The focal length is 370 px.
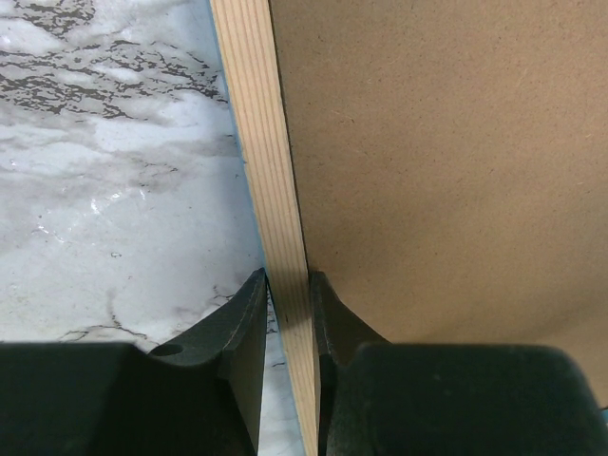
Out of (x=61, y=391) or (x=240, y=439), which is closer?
(x=61, y=391)

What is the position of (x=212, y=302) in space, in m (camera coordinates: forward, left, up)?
(0.156, 0.040, -0.029)

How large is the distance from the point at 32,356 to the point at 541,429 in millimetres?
45

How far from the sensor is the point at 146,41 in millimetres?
109

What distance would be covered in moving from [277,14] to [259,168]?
45 mm

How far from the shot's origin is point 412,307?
0.566 feet

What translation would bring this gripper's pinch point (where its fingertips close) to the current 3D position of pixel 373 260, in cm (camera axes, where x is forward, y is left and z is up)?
(0.6, -3.4, 0.7)

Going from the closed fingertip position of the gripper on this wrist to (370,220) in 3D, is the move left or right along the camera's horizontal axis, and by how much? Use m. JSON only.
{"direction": "right", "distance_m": 0.032}

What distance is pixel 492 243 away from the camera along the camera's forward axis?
0.542 feet

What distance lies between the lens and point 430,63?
12.3cm

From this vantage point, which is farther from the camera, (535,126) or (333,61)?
(535,126)

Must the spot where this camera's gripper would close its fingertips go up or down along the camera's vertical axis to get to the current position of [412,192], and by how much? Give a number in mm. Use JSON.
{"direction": "up", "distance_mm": 34}

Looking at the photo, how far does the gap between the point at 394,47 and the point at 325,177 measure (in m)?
0.047

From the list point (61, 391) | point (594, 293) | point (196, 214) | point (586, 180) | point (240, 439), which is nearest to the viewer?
point (61, 391)

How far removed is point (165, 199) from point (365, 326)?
0.084m

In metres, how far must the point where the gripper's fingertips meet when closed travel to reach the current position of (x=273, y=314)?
0.027

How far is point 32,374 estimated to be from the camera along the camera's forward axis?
0.033 metres

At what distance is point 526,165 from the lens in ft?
0.492

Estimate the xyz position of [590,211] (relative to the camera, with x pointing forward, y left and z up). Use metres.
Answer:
(0.170, -0.131, 0.010)

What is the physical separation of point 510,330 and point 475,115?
123 mm

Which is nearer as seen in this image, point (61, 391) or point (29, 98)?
point (61, 391)

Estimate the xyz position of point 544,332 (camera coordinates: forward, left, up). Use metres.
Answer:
(0.205, -0.132, -0.056)

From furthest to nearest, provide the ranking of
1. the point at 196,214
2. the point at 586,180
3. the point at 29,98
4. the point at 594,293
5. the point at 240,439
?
the point at 594,293 → the point at 586,180 → the point at 196,214 → the point at 29,98 → the point at 240,439

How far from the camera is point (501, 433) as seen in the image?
3.0 cm

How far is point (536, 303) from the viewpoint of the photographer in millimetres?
191

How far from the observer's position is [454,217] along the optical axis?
15.4 cm

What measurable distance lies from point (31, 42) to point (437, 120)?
127 mm
